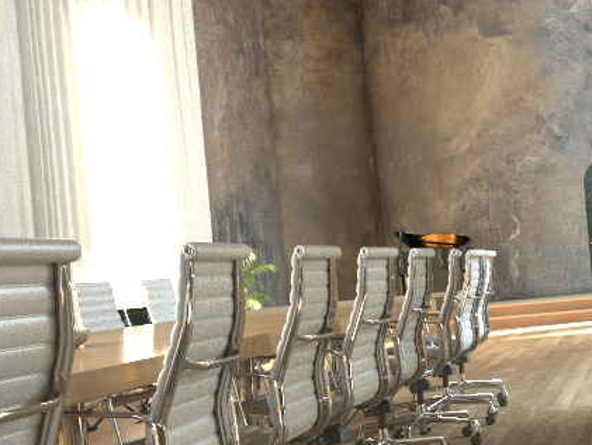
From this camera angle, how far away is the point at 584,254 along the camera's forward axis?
20.6 metres

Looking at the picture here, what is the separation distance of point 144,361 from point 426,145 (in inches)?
732

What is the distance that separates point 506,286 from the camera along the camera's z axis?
20621 millimetres

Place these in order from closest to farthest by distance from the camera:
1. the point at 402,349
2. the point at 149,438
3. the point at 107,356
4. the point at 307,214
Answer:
the point at 149,438
the point at 107,356
the point at 402,349
the point at 307,214

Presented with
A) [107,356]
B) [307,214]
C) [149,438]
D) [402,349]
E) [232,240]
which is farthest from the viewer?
[307,214]

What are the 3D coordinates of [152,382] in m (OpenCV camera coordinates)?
(-0.35, 0.39, 3.08)

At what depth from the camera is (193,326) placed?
2777 millimetres

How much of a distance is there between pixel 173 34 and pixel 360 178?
6.35m

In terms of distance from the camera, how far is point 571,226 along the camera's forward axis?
20.6m

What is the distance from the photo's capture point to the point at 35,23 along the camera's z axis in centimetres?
1353

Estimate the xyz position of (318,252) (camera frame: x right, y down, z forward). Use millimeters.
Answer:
(70, 92, 3764)

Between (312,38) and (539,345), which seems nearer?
(539,345)

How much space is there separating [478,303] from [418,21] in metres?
14.1

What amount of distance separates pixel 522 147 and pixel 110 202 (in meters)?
8.42

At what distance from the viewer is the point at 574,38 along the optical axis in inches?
821

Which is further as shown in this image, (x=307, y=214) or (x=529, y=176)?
(x=307, y=214)

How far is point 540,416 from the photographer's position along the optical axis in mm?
7204

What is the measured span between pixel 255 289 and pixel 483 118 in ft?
15.7

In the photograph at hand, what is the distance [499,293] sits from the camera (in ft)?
67.7

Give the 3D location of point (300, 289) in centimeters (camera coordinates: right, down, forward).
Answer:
(1, 20, 365)

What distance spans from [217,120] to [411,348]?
45.6ft

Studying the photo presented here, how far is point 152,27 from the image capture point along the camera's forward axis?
16.7 m

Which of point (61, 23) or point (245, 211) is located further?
point (245, 211)
